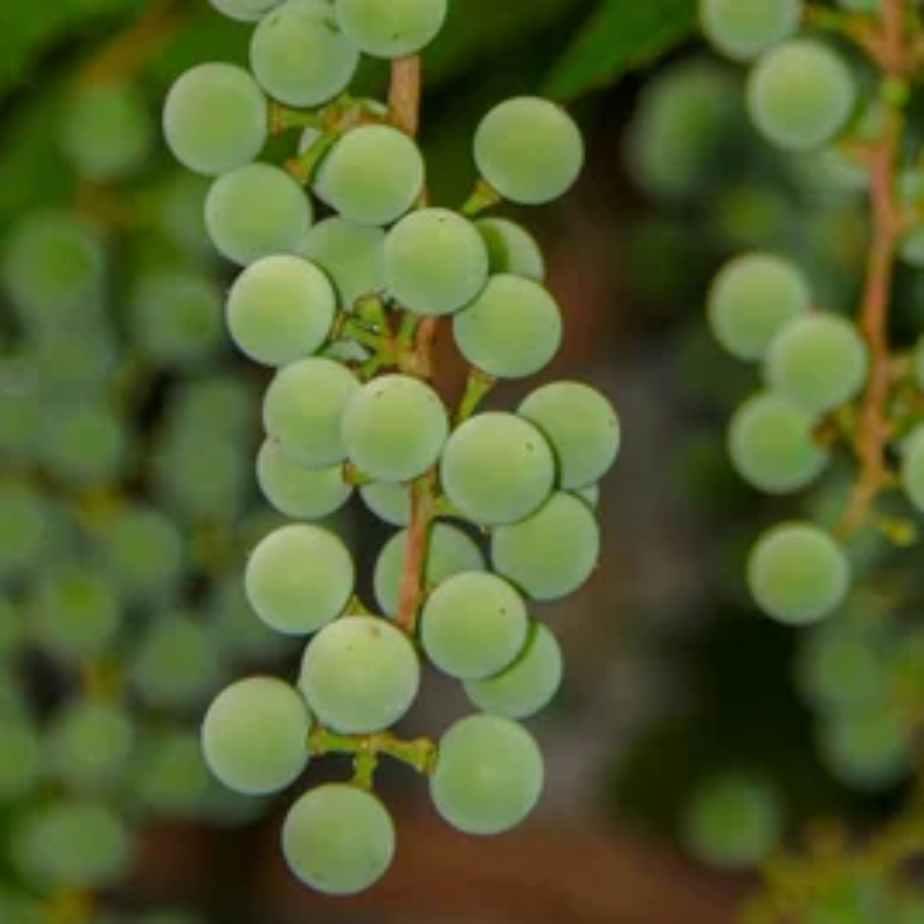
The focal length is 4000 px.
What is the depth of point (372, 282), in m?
0.384
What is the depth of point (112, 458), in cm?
63.9
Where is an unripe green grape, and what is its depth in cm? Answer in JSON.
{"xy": [486, 776], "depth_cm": 37.3}
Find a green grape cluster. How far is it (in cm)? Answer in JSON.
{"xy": [382, 309], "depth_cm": 38.5}
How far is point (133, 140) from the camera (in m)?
0.641
